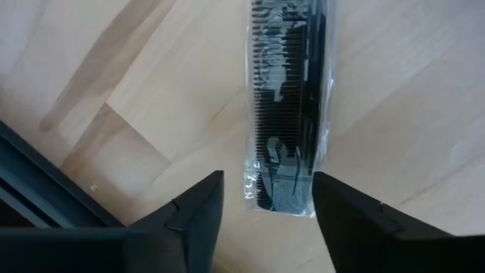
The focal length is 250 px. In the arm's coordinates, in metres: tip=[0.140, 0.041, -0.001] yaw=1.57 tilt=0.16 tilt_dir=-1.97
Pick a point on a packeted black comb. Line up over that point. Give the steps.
Packeted black comb: at (288, 106)
Where the gripper would land: (267, 178)
Gap right in the picture: about 0.007 m
Gap up in the picture: about 0.033 m
Picture right, in the arm's axes = (cos(yaw), sin(yaw)) = (cos(1.57), sin(1.57)) = (0.001, 1.000)
Picture up, in the arm's axes = (-sin(yaw), cos(yaw)) = (-1.000, 0.001)
Move = gap right * picture right + gap up * picture up = 0.007 * (0.001, 1.000) + 0.033 * (-1.000, 0.001) = (-0.033, 0.007) m
Goal = tip + move = (0.140, 0.041) + (-0.033, 0.007) = (0.107, 0.048) m
Distance to move = sqrt((-0.033)^2 + 0.007^2) = 0.034 m
Lined up before moving (within 0.02 m)? 0.034 >= 0.02, so no
